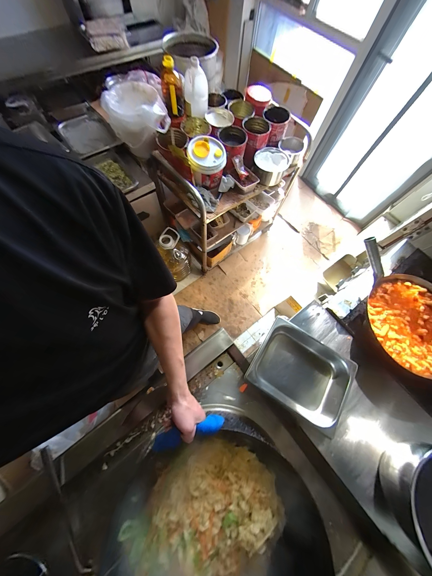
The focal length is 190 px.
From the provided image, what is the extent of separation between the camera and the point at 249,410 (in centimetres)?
71.4

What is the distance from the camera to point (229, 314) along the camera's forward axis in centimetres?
169.3

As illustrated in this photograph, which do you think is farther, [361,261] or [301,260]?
[301,260]

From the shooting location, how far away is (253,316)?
5.484ft

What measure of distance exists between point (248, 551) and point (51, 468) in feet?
2.039

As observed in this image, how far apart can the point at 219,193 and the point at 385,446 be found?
53.38 inches

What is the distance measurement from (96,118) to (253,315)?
1739 mm

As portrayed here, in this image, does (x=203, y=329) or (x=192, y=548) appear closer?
(x=192, y=548)

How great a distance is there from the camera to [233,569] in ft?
1.486

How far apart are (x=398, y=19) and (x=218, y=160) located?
92.7 cm

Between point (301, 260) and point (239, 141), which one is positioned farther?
point (301, 260)

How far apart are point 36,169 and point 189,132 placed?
1256 mm

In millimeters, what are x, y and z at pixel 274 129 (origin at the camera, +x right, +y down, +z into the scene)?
(335, -903, 1058)

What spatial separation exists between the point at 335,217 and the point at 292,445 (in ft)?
6.372

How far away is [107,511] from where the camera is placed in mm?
584

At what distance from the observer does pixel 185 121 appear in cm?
106.9

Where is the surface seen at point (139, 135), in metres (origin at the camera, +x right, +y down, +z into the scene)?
(-0.387, -0.767, 0.934)

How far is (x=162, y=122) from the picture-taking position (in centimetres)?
96.8

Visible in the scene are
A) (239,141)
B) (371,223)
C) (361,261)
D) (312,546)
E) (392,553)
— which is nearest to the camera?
(312,546)

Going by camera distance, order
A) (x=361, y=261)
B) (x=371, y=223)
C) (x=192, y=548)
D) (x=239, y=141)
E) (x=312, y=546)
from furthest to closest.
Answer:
1. (x=371, y=223)
2. (x=361, y=261)
3. (x=239, y=141)
4. (x=192, y=548)
5. (x=312, y=546)

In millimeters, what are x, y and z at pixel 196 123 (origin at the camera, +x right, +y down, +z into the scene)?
(-111, -934, 1054)

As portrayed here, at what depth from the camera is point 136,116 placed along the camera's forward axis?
893mm

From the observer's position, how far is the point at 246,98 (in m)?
1.127
